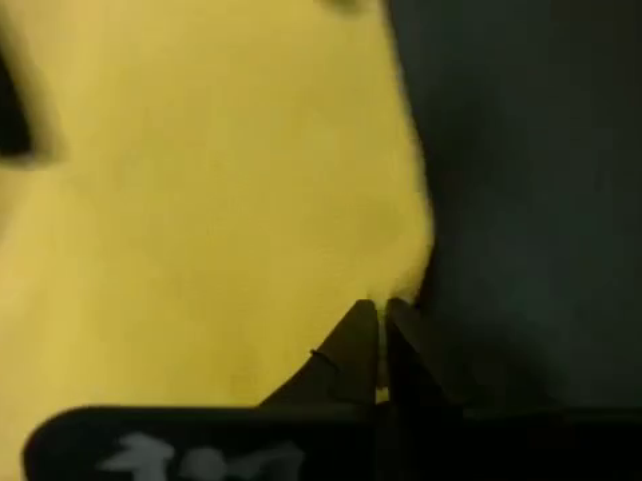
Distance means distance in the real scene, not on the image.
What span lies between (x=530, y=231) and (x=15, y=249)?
0.192 m

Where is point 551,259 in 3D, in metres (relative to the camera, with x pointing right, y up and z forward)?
(0.065, -0.005, 0.118)

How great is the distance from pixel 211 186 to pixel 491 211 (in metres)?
0.093

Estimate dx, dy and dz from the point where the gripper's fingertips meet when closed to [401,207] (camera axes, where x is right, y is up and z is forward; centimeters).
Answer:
(1.0, 2.9, 2.3)

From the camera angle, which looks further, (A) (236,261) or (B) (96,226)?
(B) (96,226)

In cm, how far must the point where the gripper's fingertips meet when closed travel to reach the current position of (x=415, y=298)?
2.1

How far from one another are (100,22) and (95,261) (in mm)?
106

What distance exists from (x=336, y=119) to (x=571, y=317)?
0.302 ft

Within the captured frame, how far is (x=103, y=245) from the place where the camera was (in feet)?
0.534

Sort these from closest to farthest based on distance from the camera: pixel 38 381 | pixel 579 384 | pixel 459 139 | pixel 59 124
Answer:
pixel 579 384
pixel 459 139
pixel 38 381
pixel 59 124

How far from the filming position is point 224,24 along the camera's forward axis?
166 mm

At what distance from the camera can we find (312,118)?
0.146 m

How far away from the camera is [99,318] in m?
0.156

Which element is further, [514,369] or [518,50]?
[518,50]

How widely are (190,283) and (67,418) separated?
0.375ft

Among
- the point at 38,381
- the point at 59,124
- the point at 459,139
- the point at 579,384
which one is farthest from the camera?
the point at 59,124

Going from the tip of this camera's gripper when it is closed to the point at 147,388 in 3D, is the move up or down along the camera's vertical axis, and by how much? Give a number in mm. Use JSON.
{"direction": "down", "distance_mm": 29}

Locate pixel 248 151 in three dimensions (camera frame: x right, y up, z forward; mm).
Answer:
(-25, 31, 151)

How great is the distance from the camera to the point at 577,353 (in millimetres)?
110

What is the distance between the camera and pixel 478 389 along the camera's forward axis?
0.062m

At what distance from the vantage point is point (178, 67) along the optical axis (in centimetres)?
16.9

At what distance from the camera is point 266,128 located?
0.151 m

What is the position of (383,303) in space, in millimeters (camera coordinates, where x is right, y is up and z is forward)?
(18, -18, 125)

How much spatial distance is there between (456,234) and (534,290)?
27 mm

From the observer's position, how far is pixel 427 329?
8.6 cm

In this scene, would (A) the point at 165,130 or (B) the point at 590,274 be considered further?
(A) the point at 165,130

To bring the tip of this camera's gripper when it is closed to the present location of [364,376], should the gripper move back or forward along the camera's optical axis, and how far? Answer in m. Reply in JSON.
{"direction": "back", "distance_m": 0.042}
